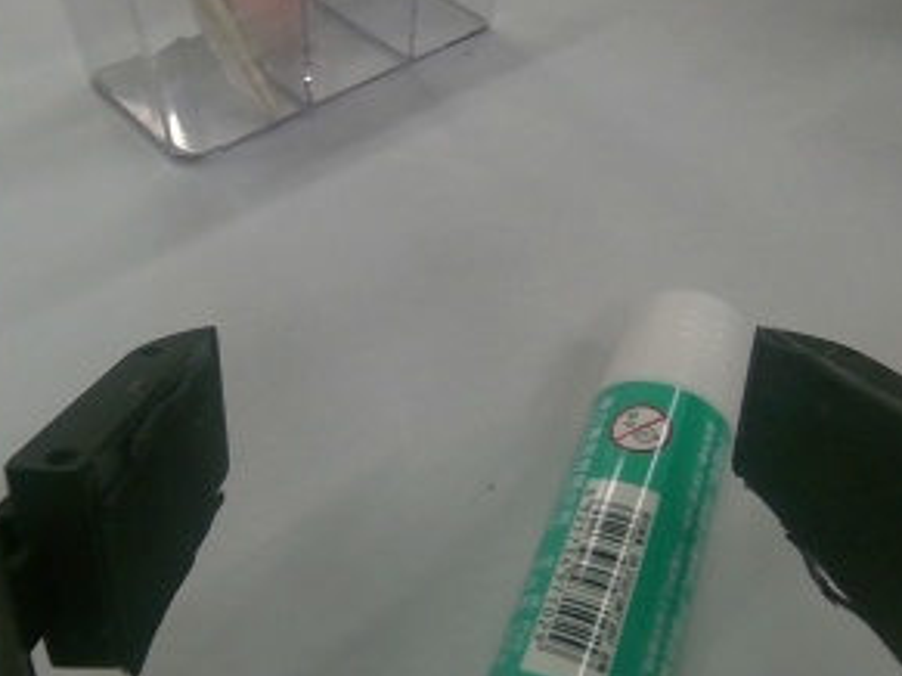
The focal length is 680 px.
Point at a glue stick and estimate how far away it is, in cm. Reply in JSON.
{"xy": [584, 665], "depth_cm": 9.2}
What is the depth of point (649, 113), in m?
0.214
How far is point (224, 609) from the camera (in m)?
0.116
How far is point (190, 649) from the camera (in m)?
0.112
